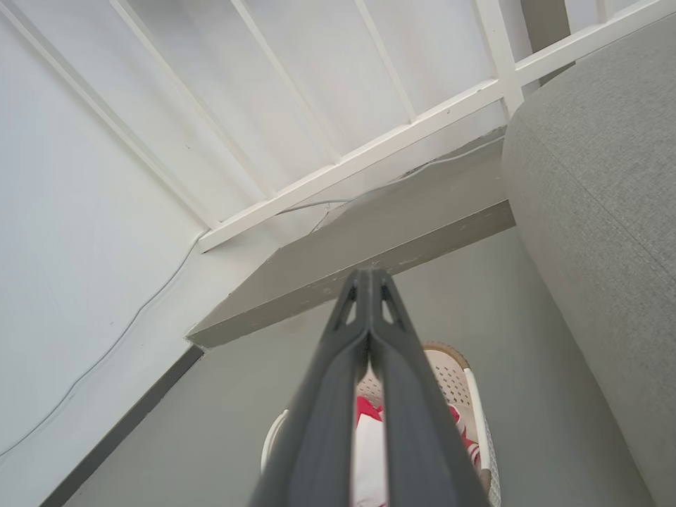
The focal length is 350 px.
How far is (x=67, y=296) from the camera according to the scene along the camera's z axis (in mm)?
820

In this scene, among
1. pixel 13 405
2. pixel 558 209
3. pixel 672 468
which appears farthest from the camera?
pixel 13 405

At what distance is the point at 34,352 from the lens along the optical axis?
79.8 centimetres

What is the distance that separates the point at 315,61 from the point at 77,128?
0.580 metres

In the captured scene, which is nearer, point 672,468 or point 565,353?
point 672,468

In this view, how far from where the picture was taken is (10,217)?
736 millimetres

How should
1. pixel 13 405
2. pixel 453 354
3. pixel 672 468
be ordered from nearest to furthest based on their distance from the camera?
pixel 672 468 < pixel 453 354 < pixel 13 405

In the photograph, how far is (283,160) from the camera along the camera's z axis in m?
1.050

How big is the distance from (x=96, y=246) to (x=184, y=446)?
0.509 meters

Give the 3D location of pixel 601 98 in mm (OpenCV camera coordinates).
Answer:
(259, -153, 311)

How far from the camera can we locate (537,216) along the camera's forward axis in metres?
0.369

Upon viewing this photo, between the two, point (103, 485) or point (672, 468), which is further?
point (103, 485)

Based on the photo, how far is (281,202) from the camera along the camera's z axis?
87.2 cm

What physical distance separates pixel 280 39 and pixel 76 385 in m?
1.002

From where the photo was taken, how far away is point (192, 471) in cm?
72.5

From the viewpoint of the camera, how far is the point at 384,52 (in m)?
0.661

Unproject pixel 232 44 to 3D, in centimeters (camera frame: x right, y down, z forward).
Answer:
(-26.2, -52.9, 86.8)

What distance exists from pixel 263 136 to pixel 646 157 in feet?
3.045

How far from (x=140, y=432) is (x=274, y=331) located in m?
0.448

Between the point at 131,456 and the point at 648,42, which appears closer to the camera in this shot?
the point at 648,42

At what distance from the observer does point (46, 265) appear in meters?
0.785

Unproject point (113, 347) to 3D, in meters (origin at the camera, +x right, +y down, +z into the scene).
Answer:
(-0.567, 0.238, 0.897)

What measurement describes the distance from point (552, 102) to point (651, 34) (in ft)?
0.371
